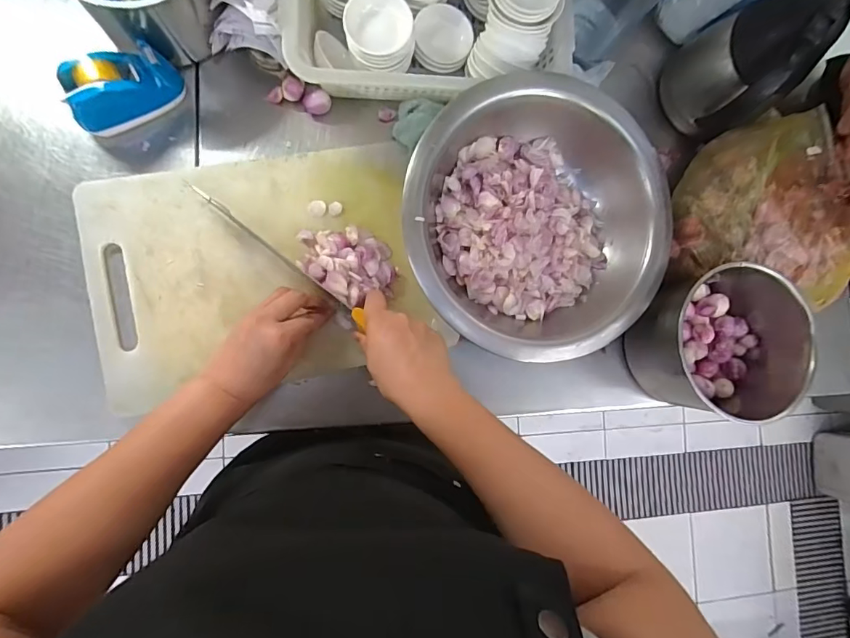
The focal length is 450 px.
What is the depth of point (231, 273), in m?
0.508
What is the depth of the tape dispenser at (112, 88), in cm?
48.7
